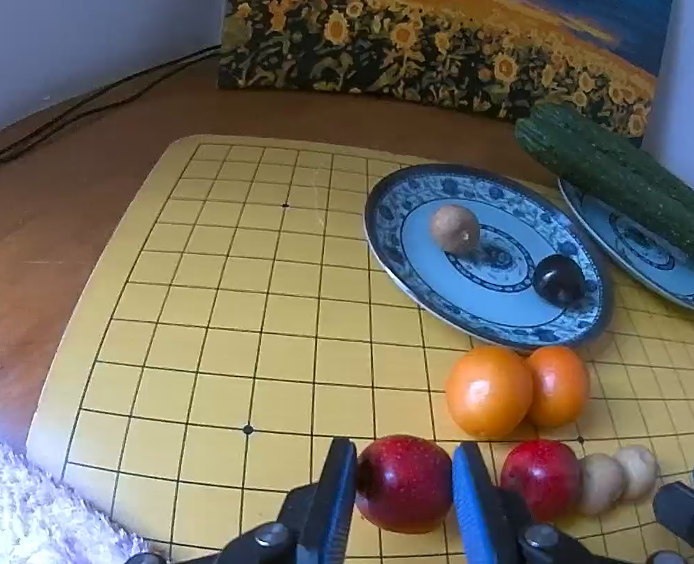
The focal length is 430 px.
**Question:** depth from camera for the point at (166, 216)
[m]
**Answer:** approx. 0.224 m

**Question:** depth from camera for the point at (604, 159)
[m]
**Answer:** approx. 0.263 m

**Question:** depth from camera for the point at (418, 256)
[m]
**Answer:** approx. 0.220 m

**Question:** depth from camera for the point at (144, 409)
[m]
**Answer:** approx. 0.147 m

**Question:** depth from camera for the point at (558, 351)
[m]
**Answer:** approx. 0.158 m

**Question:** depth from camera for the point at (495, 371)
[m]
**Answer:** approx. 0.144 m

